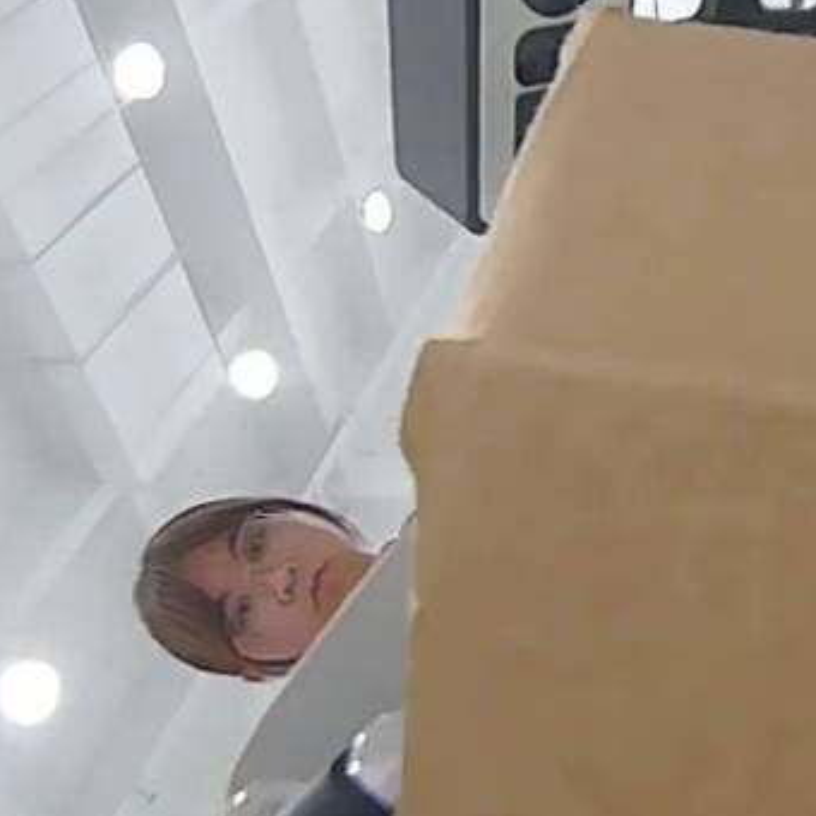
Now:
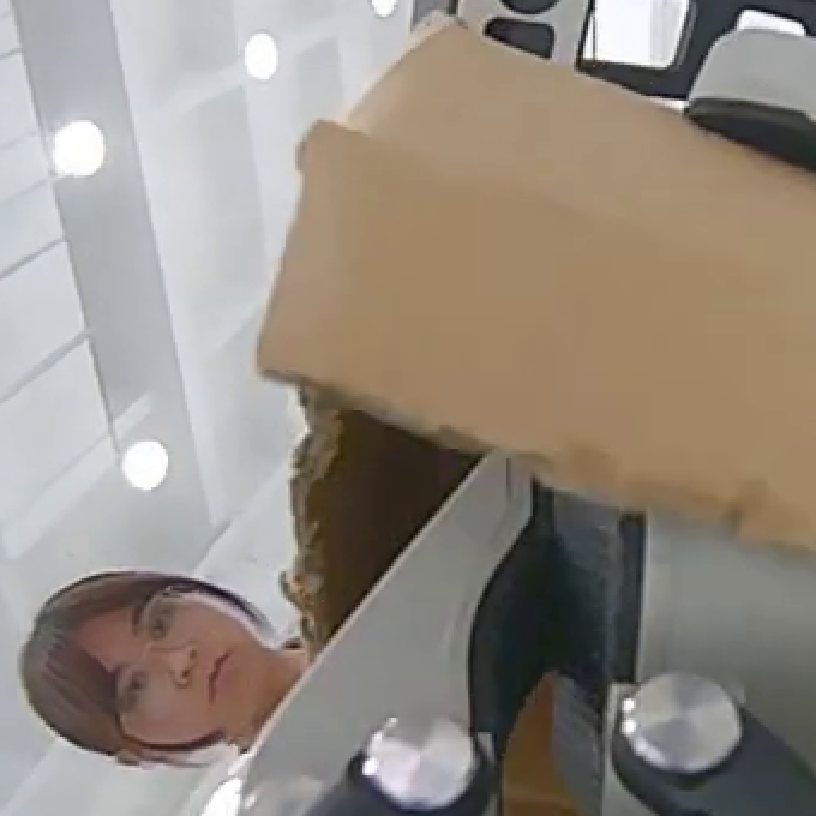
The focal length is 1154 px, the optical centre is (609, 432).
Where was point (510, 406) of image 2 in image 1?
moved
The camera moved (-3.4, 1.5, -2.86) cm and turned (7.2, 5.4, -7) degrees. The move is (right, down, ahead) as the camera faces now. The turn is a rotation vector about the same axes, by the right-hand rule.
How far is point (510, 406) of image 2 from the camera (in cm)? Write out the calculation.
In image 1: it moved, so can't triangulate
Depth ≈ 10.6 cm
